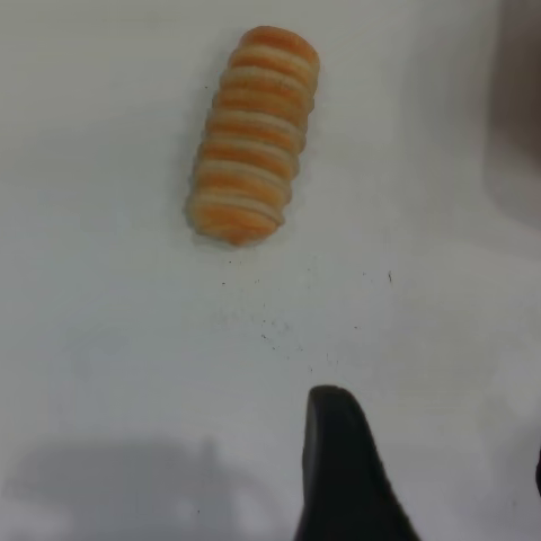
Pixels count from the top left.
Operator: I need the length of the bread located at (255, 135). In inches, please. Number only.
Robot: 5.7
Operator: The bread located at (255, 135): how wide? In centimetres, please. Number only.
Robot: 6.4
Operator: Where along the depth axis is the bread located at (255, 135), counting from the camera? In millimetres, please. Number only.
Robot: 426
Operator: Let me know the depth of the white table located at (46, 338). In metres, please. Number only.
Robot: 0.425
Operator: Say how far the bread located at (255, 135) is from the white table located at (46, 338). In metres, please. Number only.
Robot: 0.179
